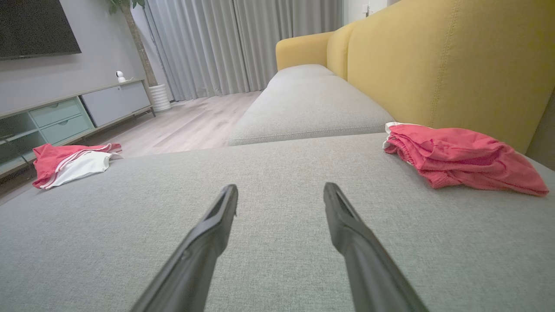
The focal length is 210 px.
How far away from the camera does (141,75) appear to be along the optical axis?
311.4cm

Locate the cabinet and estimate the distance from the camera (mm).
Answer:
(65, 117), 1772 mm

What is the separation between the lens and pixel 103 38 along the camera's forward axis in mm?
2529

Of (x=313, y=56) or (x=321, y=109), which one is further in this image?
(x=313, y=56)

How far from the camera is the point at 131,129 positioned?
2447 mm

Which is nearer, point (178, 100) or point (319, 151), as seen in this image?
point (319, 151)

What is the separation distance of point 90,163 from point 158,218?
356mm

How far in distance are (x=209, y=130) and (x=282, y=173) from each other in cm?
182.1

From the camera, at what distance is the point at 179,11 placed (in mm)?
3193

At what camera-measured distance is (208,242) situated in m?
0.075

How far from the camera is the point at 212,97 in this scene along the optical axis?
367.3cm

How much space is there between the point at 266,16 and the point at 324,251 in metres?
3.828

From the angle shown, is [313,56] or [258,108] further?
[313,56]

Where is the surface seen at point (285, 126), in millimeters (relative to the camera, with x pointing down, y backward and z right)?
(-147, -669, 23)

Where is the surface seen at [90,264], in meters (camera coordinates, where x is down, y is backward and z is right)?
(0.106, -0.241, -0.219)

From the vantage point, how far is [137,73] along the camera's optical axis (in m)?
3.052

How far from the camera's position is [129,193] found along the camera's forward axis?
14.00 inches

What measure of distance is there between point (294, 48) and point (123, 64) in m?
2.305
